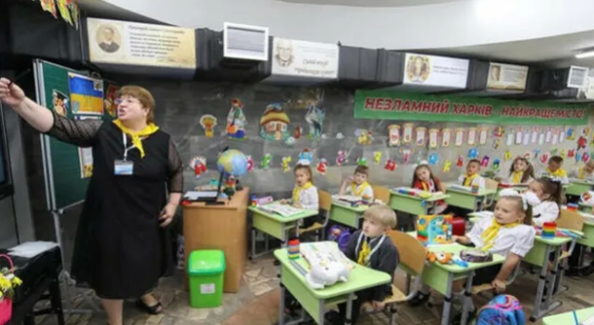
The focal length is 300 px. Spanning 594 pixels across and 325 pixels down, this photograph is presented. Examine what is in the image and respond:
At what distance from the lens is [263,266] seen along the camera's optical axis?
344 cm

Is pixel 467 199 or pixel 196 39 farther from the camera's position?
pixel 467 199

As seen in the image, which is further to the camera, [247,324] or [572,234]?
[572,234]

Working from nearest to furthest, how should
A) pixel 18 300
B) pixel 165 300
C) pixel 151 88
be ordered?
pixel 18 300 < pixel 165 300 < pixel 151 88

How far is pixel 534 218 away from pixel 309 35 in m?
3.21

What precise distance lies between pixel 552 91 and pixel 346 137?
126 inches

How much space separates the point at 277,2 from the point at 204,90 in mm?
1413

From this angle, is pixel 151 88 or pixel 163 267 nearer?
pixel 163 267

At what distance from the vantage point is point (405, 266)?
2336 mm

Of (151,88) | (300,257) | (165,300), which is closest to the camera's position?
(300,257)

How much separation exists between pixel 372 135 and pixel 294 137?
126 cm

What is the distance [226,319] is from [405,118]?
3.79m

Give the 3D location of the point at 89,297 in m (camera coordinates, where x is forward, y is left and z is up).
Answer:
(2.58, 1.85, -1.20)

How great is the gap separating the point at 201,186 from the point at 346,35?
2667mm

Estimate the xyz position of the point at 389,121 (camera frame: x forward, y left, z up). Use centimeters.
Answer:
(468, -137, 62)

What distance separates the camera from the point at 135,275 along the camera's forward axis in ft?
6.44

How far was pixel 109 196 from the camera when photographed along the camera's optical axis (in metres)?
1.86

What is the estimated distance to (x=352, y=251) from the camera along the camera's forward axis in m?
2.26

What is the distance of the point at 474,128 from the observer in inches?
216

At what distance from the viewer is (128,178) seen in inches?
73.8

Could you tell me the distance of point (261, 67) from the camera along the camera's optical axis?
3.04 m

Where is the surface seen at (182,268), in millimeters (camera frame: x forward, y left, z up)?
(3167, 1230, -1132)

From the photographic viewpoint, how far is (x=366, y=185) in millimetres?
4002
